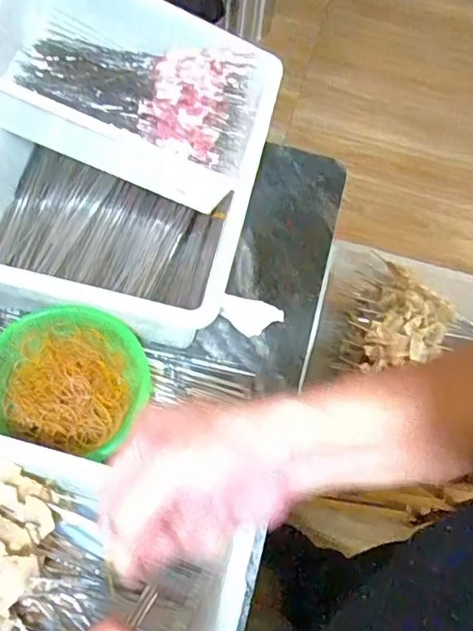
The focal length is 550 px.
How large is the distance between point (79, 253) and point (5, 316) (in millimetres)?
131

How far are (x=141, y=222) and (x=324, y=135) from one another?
1.203m

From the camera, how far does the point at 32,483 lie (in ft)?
1.716

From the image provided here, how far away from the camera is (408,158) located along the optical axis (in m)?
1.823

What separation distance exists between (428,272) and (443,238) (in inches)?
42.17

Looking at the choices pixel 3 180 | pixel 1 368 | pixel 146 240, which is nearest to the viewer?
pixel 1 368

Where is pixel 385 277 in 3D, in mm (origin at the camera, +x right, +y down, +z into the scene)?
(230, -58, 868)

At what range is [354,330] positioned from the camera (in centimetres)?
83.3

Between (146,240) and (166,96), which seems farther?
(146,240)

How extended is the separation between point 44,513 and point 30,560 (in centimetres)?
5.1

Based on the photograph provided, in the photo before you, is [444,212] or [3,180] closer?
[3,180]

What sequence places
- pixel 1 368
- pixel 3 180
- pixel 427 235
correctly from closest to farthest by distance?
pixel 1 368
pixel 3 180
pixel 427 235

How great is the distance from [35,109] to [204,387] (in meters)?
0.374

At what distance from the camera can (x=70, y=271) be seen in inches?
29.40

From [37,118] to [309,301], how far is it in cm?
40.7

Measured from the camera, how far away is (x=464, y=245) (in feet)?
6.104

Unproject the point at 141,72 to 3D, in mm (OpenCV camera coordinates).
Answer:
(-114, -290, 669)

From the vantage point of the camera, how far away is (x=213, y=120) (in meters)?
0.662

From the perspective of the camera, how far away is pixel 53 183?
0.702 meters

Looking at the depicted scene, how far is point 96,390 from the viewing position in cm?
64.0

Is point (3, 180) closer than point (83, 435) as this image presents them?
No

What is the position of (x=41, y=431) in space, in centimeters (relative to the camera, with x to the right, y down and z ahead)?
(-22.1, 13.1, 60.6)

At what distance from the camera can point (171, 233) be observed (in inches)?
29.64
